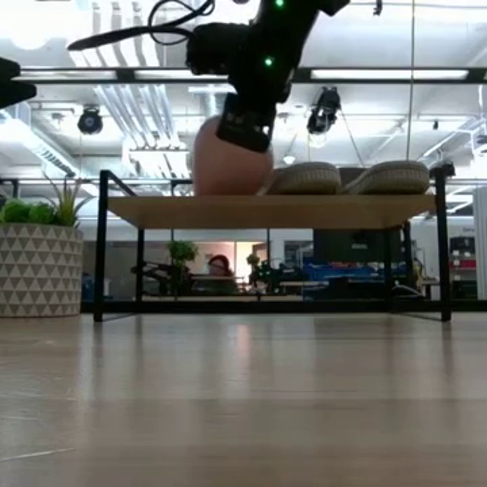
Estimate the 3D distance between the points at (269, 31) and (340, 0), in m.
0.066
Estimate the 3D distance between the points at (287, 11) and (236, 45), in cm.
7.0
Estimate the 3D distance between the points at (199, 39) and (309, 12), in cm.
11.9
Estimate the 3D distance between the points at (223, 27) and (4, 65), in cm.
21.8
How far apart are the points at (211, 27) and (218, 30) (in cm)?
0.9
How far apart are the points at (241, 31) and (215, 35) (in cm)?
2.7
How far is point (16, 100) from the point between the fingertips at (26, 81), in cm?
3.9
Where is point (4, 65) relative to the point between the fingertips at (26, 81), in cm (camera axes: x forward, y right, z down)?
-4.1, 0.0, 0.1
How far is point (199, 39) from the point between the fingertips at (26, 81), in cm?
17.6
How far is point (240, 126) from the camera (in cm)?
43.2
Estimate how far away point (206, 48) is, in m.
0.429
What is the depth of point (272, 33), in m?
0.409
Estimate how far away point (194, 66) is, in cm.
44.2
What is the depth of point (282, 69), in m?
0.443
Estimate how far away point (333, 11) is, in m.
0.375
